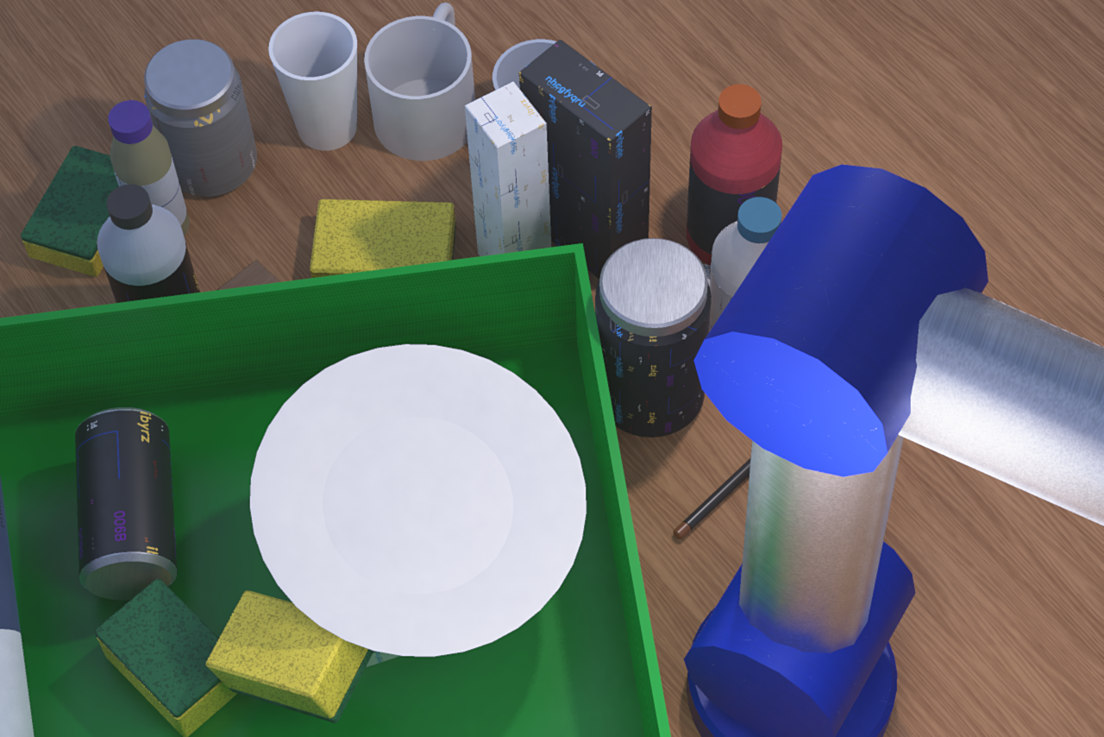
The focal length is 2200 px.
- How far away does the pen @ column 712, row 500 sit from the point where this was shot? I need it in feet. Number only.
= 5.1
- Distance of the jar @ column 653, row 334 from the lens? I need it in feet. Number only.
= 4.9
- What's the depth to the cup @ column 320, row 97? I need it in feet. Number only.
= 5.5
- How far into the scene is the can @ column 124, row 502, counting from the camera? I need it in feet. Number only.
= 4.9
